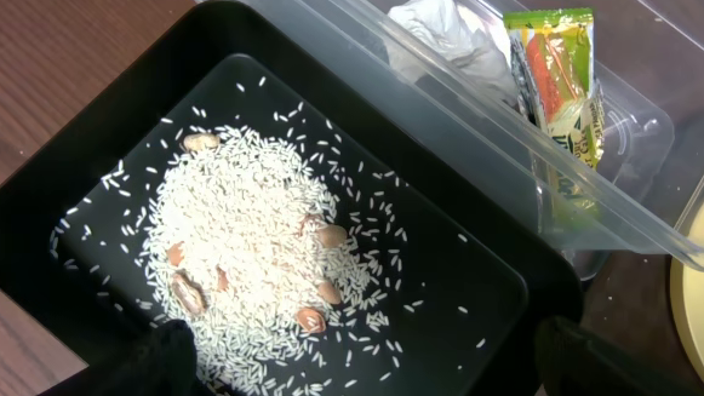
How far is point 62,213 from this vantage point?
0.229 m

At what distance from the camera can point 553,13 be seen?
23.3 cm

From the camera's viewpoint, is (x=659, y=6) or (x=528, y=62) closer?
(x=528, y=62)

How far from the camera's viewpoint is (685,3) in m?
0.296

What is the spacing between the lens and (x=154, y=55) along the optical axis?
0.215 meters

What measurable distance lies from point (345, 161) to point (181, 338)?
6.78 inches

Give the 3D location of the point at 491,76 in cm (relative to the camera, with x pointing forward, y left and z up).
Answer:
(24.2, -8.7, 7.5)

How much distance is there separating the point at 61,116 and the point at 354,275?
204 millimetres

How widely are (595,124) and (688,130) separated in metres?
0.097

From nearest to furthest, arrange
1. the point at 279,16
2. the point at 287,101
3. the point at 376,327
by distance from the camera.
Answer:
the point at 279,16
the point at 376,327
the point at 287,101

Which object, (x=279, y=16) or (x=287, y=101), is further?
(x=287, y=101)

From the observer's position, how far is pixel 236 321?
0.225 m

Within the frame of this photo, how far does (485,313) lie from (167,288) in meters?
0.188

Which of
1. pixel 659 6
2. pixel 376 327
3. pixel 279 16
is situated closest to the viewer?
pixel 279 16

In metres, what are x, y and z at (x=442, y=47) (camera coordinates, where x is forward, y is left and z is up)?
(0.237, -0.055, 0.091)

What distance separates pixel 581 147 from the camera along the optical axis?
24.2cm

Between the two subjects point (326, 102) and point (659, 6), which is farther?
point (659, 6)

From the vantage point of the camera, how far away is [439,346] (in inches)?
9.10

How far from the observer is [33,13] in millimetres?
255

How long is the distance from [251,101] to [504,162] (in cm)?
15.8

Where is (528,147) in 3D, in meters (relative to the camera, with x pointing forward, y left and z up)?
(0.157, -0.072, 0.021)

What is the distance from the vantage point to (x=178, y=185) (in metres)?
0.237

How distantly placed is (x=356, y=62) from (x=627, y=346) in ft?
0.783
